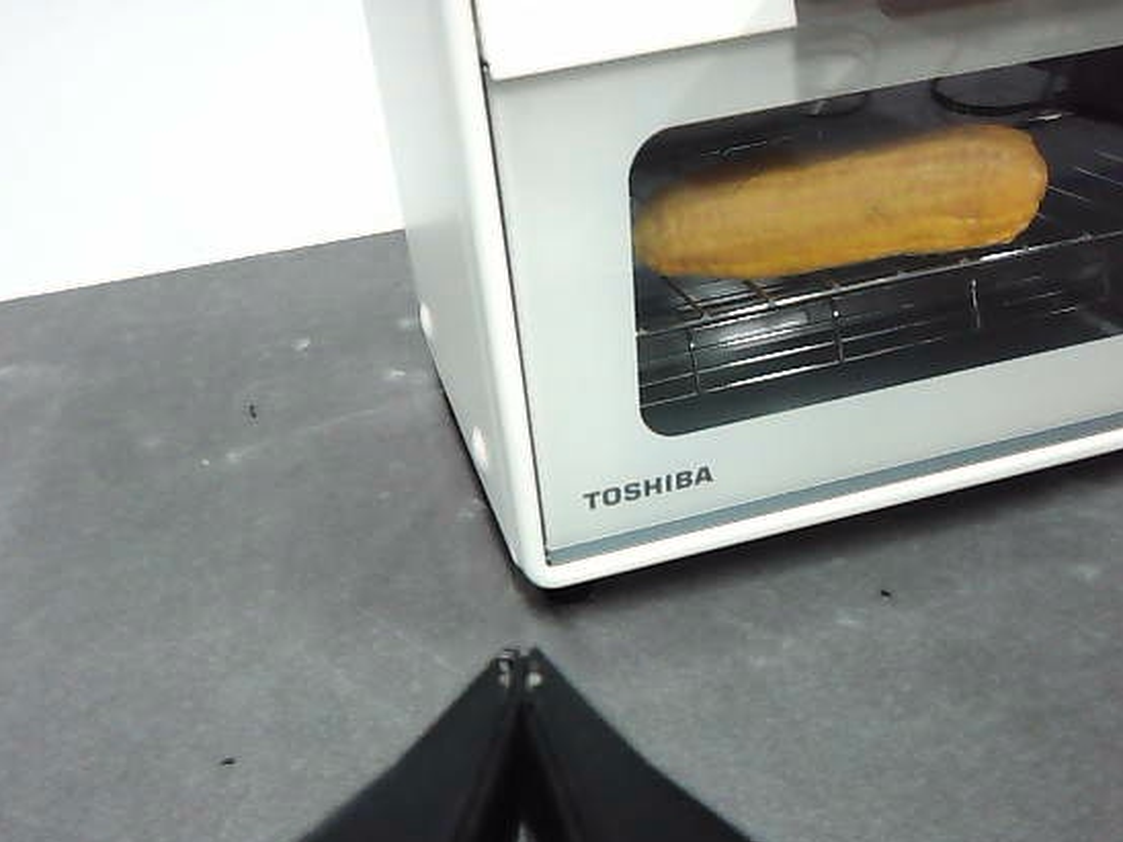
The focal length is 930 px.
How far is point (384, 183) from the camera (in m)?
0.69
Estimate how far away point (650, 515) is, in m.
0.29
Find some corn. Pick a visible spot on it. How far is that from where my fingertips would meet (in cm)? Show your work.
Where the fingertips would meet: at (526, 716), depth ≈ 12.3 cm
Corn: at (962, 185), depth ≈ 27.5 cm
Forward = object depth - fingertip depth = 27.5 - 12.3 = 15.2 cm
Right of the fingertips ≈ 12.9 cm
Down from the fingertips ≈ -12.0 cm
Straight-line distance = sqrt(forward^2 + right^2 + down^2) = sqrt(15.2^2 + 12.9^2 + (-12.0)^2) = 23.3 cm
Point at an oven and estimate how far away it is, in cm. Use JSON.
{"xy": [656, 408], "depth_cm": 27.6}
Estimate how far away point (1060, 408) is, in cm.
30.2
